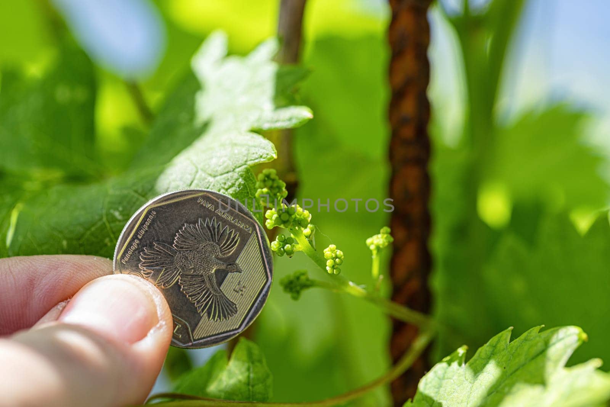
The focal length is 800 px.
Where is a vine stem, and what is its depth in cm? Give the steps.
Position in the image: (357, 288)
Endpoints: (290, 231), (429, 325)
Span in the image = √((429 - 290)² + (325 - 231)²) = 168 px
Actual span ≈ 2.7 cm
Distance from the camera = focal length × actual span / span in the image = 800 × 2.7 / 168 = 12.9 cm
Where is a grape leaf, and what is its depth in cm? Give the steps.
Position in the image: (230, 375)
Endpoints: (175, 385), (268, 370)
Span in the image = √((268 - 175)² + (385 - 370)²) = 94 px
Actual span ≈ 1.6 cm
Distance from the camera = focal length × actual span / span in the image = 800 × 1.6 / 94 = 13.6 cm
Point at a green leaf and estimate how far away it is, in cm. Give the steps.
Position in the image: (241, 89)
Endpoints: (195, 56), (296, 126)
Span in the image = √((296 - 195)² + (126 - 56)²) = 123 px
Actual span ≈ 2.3 cm
Distance from the camera = focal length × actual span / span in the image = 800 × 2.3 / 123 = 15.0 cm
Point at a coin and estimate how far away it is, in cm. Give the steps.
Position in the image: (200, 262)
Endpoints: (149, 201), (250, 323)
Span in the image = √((250 - 149)² + (323 - 201)²) = 158 px
Actual span ≈ 2.5 cm
Distance from the camera = focal length × actual span / span in the image = 800 × 2.5 / 158 = 12.7 cm
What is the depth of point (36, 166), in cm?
17.8
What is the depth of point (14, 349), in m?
0.101
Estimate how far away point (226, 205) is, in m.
0.124
